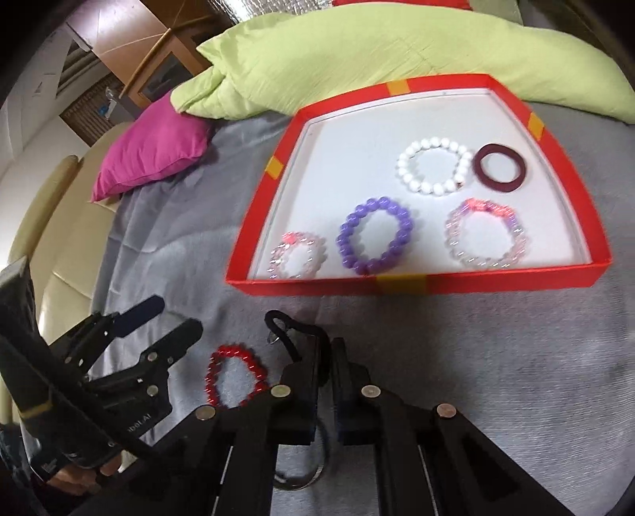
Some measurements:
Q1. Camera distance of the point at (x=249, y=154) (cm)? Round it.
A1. Roughly 36 centimeters from the viewpoint.

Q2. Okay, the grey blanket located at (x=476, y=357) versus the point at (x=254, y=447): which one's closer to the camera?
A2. Closer: the point at (x=254, y=447)

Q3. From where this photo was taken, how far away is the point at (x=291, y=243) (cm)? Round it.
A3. The depth is 20 centimeters.

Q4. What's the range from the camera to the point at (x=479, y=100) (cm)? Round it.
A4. The depth is 18 centimeters.

